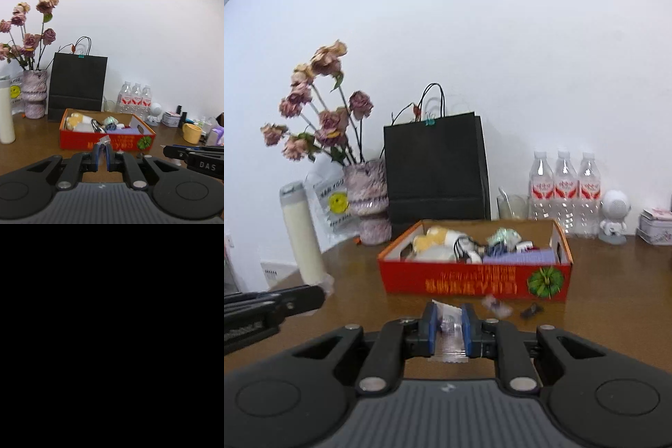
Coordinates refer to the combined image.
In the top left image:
[request] Tell me the distance from the camera to the point at 132,37.
A: 41.0 centimetres B: 100.1 centimetres C: 64.0 centimetres D: 26.2 centimetres
[reply] C
[request] How far is the point at 106,34 away from the point at 61,33?
A: 24.4 centimetres B: 37.0 centimetres C: 56.2 centimetres
[reply] A
[request] Depth estimate for the point at 156,26, please.
A: 63.9 centimetres B: 15.2 centimetres C: 31.1 centimetres D: 131.3 centimetres
[reply] A
[request] depth of the point at 61,33
A: 55.5 centimetres B: 120.2 centimetres
[reply] A
